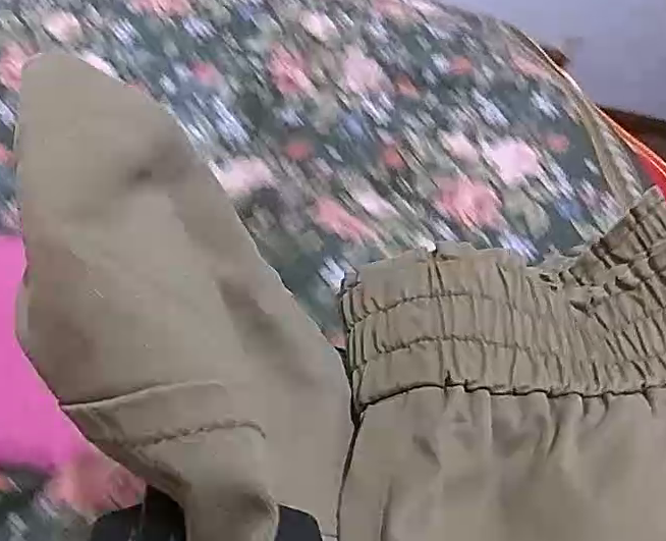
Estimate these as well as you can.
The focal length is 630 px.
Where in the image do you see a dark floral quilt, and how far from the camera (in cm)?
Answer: column 303, row 85, 60.2 centimeters
